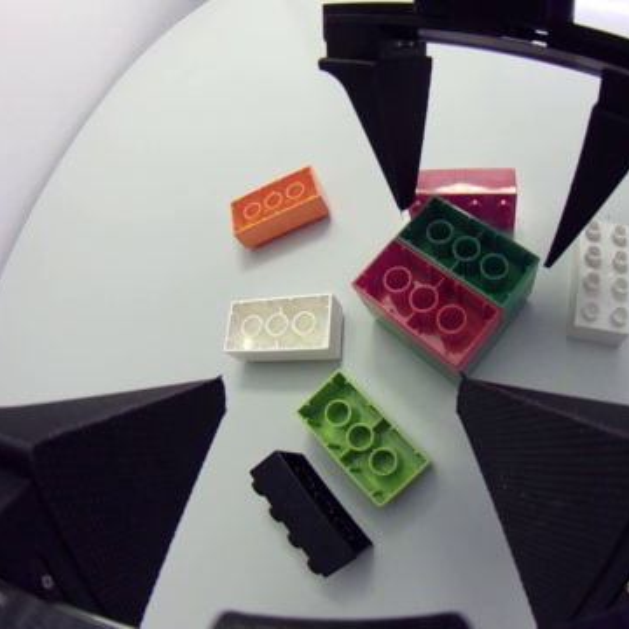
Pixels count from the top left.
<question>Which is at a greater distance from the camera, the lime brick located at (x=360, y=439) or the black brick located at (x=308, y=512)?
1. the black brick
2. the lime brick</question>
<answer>2</answer>
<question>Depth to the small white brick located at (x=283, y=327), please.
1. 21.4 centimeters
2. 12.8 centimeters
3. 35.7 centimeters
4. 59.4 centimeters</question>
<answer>1</answer>
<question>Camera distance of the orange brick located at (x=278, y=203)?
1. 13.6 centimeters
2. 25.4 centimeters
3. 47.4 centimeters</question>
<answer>2</answer>
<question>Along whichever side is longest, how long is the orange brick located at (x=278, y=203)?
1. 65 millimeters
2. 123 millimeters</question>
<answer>1</answer>
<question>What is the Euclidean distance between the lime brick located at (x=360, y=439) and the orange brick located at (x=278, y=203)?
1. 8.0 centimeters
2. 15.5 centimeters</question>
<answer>2</answer>
